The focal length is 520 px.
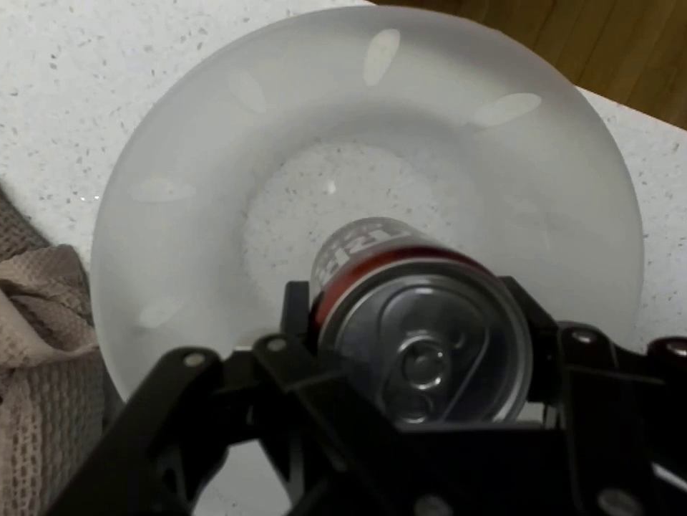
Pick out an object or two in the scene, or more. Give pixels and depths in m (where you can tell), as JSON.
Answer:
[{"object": "Dr Pepper can", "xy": [421, 333], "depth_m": 0.144}, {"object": "clear bowl", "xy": [199, 158]}]

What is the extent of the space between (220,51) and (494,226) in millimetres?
169

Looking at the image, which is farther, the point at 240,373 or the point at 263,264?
the point at 263,264

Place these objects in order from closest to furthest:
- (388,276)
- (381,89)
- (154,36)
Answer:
(388,276), (381,89), (154,36)

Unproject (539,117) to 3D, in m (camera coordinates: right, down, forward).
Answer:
(0.074, -0.054, 0.207)

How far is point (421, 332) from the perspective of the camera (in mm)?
144

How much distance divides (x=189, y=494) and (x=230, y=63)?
0.428 ft

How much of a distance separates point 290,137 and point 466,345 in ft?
0.49

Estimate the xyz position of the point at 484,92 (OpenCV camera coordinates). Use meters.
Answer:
(0.055, -0.065, 0.213)

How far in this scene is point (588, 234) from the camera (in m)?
0.22

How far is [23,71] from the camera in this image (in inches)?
9.62

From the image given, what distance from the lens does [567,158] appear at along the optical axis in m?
0.21

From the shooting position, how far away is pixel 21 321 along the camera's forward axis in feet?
0.68

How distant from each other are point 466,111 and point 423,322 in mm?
123

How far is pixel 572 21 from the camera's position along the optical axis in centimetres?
103.4

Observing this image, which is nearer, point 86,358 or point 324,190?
point 86,358

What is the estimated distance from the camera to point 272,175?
0.26 m

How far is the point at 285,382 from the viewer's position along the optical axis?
4.16 inches
